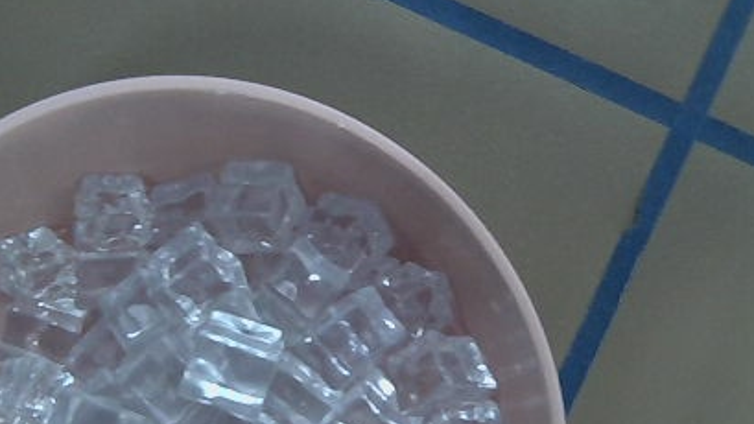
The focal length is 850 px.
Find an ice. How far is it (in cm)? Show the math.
Location: (113, 211)
Edges: (74, 212), (152, 212)
Apparent size = 152 - 74 = 78 px
Physical size: about 2.4 cm
Depth = focal length * physical size / apparent size = 850 * 2.4 / 78 = 26.2 cm
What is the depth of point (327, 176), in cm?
26.1
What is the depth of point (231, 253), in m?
0.268
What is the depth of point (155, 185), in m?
0.275
